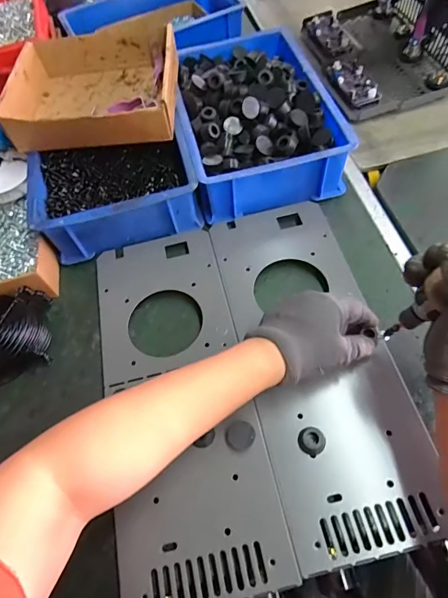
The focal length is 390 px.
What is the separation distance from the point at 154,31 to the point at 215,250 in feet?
1.104

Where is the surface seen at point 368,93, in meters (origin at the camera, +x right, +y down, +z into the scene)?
(0.224, -0.319, 0.601)

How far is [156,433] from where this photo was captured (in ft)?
0.960

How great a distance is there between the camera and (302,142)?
0.495m

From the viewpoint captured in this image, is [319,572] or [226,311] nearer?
[319,572]

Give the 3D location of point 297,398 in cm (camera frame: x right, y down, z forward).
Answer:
(7.4, 9.9, 38.7)

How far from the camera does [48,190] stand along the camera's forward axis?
0.503 meters

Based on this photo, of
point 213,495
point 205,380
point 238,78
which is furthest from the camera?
point 238,78

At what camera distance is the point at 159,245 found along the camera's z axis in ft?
1.655

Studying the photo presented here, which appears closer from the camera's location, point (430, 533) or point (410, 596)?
point (430, 533)

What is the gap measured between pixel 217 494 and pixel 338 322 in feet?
0.632

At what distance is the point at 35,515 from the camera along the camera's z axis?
24.0 centimetres

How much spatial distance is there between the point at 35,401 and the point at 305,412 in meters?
0.297

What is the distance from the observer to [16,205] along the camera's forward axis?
0.534m

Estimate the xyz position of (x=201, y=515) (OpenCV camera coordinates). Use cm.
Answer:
(-2.0, 19.3, 34.6)

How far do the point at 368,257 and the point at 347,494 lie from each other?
0.892ft

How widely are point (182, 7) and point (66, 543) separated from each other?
871mm

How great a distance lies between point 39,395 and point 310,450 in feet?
0.986

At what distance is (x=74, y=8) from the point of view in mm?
714

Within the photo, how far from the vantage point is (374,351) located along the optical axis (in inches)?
15.82

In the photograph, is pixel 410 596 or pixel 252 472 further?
pixel 410 596

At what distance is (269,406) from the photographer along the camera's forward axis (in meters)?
0.382

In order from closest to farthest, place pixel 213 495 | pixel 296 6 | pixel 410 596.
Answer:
pixel 213 495
pixel 410 596
pixel 296 6
